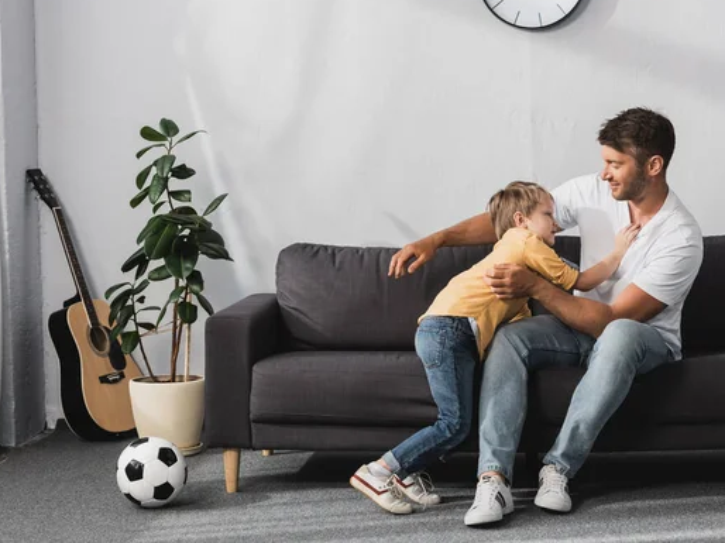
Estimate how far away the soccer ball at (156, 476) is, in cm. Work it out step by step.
Endpoints: (116, 472), (188, 472)
Physical size ~ 18.9 cm
Size in pixels = 188 - 116 = 72 px
Focal length ~ 1060 px
Distance = focal length * physical size / size in pixels = 1060 * 18.9 / 72 = 278.2 cm
